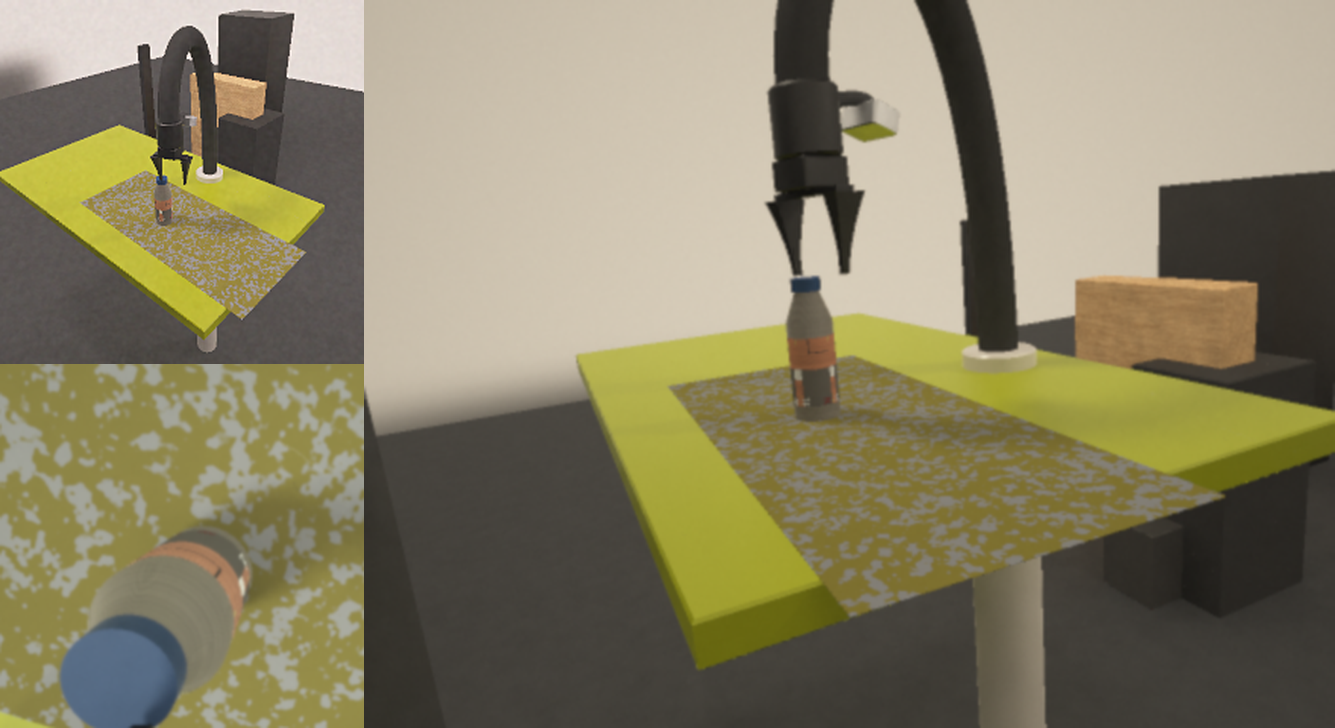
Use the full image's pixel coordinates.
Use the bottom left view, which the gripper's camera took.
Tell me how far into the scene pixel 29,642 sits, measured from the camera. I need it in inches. 11.8 in
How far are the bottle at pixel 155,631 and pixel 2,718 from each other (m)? 0.206 m
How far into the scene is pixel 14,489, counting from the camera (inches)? 11.3 in
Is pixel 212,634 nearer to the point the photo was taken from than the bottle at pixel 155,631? No
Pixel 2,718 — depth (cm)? 31.2 cm
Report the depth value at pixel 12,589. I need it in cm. 29.7 cm
